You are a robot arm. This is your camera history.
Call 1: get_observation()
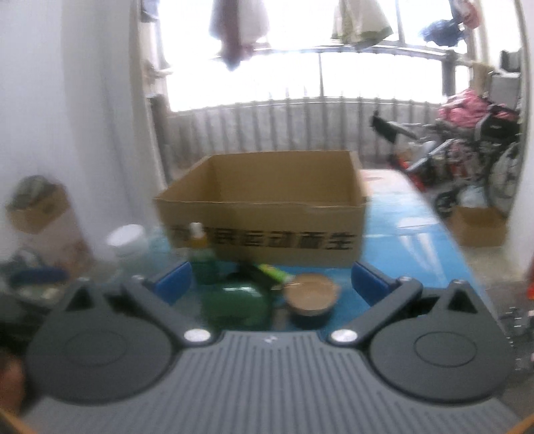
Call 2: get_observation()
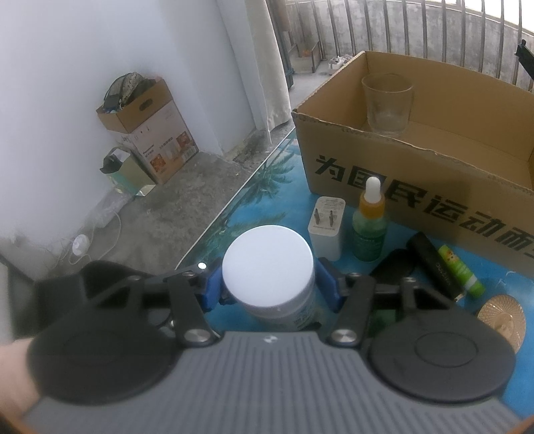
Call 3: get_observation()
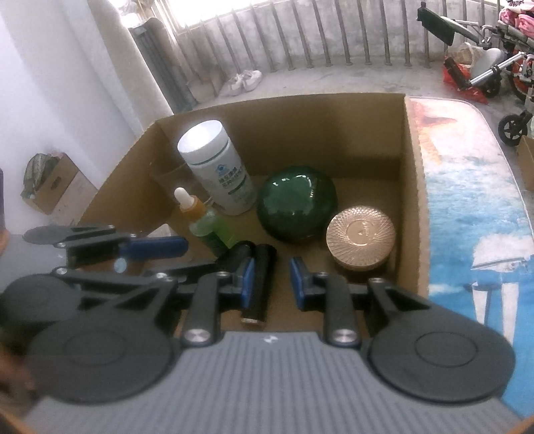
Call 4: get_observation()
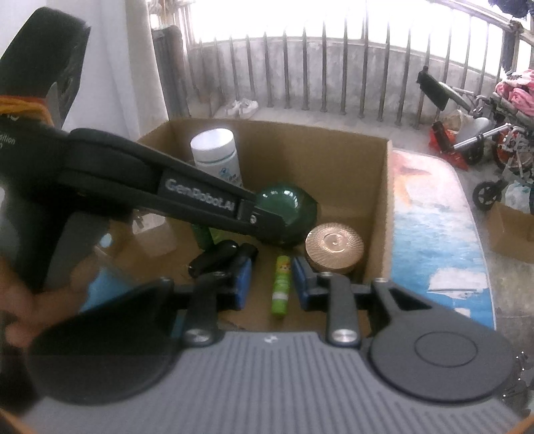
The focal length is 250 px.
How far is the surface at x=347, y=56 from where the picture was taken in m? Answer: 1.558 m
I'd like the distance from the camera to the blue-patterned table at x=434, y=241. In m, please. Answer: 0.282 m
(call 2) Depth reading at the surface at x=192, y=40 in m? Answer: 0.855 m
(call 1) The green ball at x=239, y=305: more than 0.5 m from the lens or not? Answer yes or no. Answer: No
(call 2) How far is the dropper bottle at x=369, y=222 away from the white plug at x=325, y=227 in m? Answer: 0.042 m
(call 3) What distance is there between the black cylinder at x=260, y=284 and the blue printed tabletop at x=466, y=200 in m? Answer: 0.249 m
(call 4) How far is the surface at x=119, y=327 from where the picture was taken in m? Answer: 0.054 m
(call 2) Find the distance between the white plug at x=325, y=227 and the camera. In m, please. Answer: 0.219 m
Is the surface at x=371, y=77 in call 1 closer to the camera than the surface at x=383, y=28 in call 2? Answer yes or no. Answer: No
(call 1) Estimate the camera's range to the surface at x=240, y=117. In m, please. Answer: 2.186 m
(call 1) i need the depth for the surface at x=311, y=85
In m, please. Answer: 1.915 m
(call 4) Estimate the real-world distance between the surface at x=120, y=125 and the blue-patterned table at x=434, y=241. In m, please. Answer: 1.272 m
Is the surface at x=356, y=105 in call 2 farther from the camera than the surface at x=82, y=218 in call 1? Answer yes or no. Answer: No
